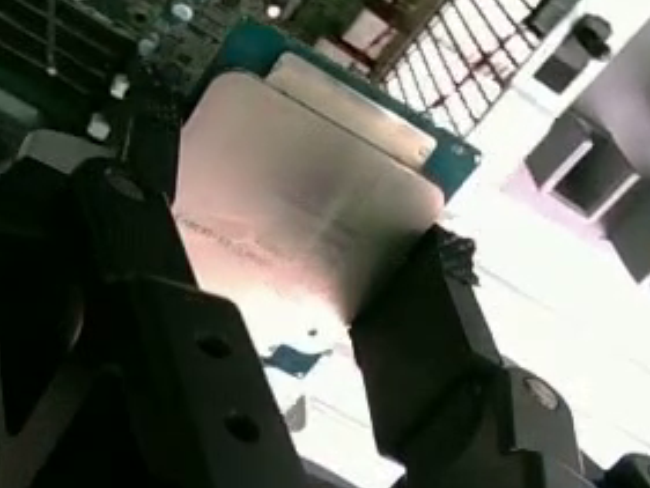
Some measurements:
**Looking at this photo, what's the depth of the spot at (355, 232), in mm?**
approximately 147mm

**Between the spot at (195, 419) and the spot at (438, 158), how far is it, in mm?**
approximately 79mm

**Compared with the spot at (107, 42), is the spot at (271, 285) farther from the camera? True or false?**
false

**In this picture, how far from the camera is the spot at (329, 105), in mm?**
approximately 137mm

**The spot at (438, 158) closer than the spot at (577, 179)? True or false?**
true

